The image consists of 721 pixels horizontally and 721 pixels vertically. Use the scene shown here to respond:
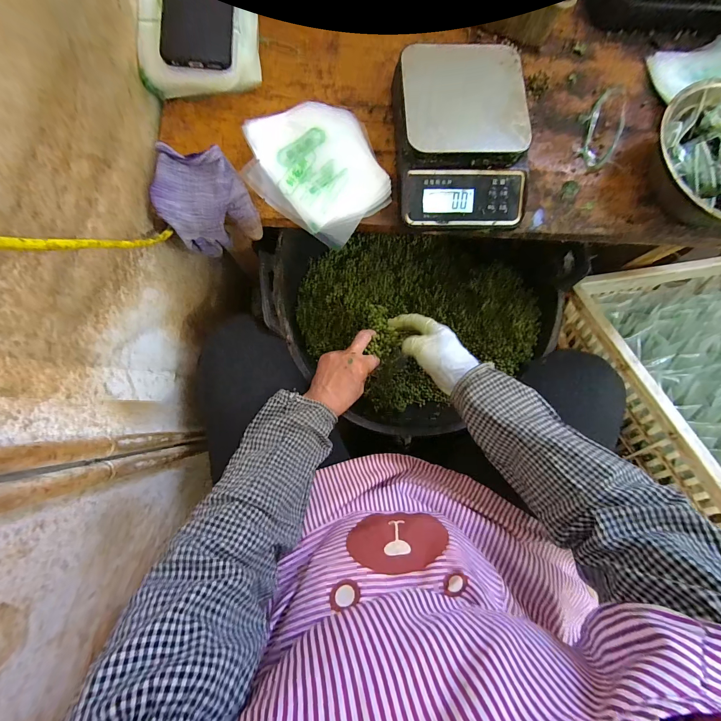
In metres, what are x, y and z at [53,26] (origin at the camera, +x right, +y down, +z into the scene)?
(-0.251, -0.272, 0.267)

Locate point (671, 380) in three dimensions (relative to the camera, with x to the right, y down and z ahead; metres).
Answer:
(0.451, 0.029, 0.475)

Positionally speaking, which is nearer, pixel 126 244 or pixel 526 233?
pixel 126 244

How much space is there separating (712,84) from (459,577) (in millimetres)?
617

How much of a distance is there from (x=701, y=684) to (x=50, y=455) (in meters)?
0.416

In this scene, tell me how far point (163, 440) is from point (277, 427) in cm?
16.5

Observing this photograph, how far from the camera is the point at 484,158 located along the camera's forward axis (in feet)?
1.247

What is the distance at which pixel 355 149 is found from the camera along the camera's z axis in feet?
1.336

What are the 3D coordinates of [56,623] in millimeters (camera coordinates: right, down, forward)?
(-263, 227, 284)

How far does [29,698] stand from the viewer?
259 mm

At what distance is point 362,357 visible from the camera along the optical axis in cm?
44.3

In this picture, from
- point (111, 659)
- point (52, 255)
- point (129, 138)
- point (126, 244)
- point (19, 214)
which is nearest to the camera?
point (111, 659)

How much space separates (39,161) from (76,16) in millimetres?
150

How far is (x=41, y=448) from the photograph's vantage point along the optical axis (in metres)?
0.249

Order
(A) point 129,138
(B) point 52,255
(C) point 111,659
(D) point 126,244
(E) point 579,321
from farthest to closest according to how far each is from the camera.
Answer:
(E) point 579,321 → (A) point 129,138 → (D) point 126,244 → (B) point 52,255 → (C) point 111,659

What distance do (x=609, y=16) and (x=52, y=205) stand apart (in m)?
0.731

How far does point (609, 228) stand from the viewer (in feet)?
1.375

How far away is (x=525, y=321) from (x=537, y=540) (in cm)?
32.7

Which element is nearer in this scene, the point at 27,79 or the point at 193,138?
the point at 27,79

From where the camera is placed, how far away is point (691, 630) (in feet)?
0.557

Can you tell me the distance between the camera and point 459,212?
39.7cm

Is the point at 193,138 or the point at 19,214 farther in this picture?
the point at 193,138

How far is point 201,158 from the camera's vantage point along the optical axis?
393 mm
